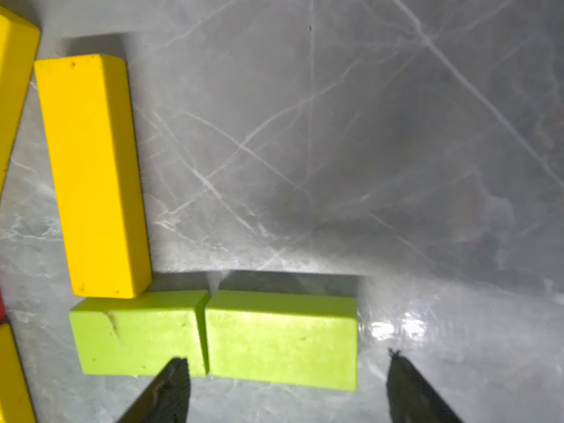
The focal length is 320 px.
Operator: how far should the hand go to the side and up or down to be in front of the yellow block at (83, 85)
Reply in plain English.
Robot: Shift it 2.9 inches to the left and 2.7 inches up.
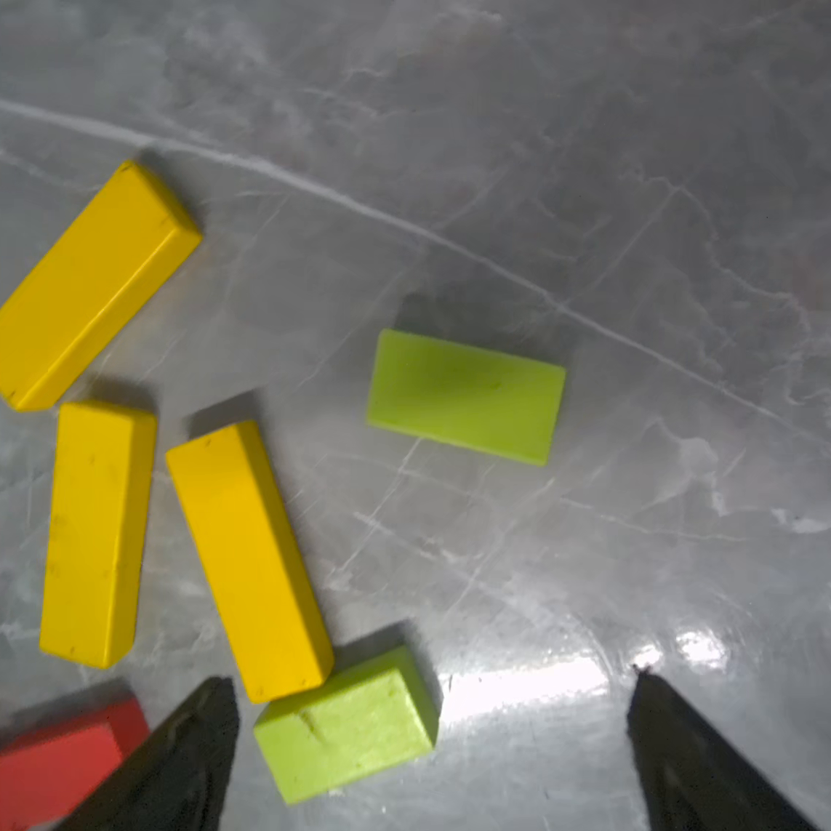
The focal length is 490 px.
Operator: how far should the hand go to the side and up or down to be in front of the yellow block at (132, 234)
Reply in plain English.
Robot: Shift it 4.0 inches to the left and 2.7 inches up.
